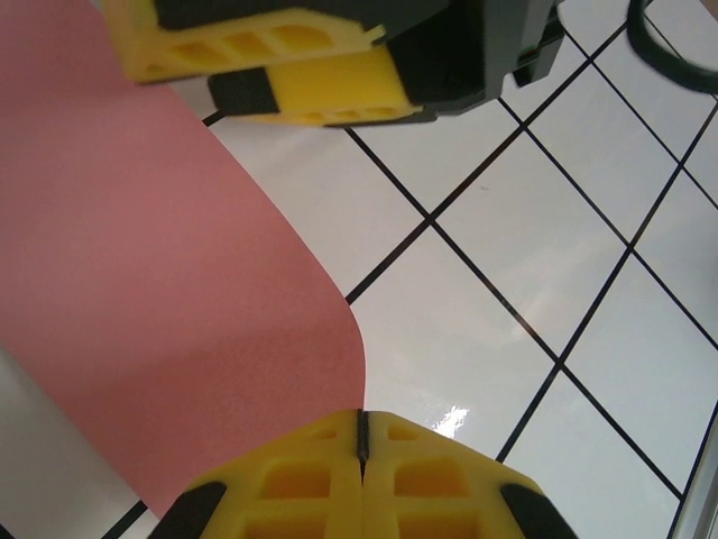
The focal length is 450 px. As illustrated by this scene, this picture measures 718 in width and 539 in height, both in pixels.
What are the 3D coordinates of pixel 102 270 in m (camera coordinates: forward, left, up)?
(0.160, 0.092, 0.001)

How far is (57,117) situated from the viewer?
16.8 centimetres

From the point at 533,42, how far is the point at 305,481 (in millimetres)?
106

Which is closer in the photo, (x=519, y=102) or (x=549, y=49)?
(x=549, y=49)

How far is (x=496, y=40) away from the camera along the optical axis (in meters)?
0.090

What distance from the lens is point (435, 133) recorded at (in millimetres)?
241

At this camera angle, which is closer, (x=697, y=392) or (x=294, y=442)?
(x=294, y=442)

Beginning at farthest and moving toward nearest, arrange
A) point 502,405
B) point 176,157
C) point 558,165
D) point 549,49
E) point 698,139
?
point 698,139 > point 558,165 > point 502,405 > point 176,157 > point 549,49

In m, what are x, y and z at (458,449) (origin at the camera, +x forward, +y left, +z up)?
(0.074, -0.017, -0.030)

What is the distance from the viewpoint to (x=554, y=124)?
28.0 centimetres

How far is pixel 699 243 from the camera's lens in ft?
0.981

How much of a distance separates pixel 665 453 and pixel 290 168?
24.6 cm

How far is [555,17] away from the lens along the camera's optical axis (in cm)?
11.1

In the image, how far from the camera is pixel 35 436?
143mm

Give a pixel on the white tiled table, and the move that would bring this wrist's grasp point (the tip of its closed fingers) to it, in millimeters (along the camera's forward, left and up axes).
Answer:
(527,258), offset (146, -91, 41)

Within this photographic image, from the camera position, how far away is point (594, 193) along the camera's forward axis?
10.79 inches

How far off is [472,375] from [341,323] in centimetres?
6.9

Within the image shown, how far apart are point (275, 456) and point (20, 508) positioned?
0.121 metres
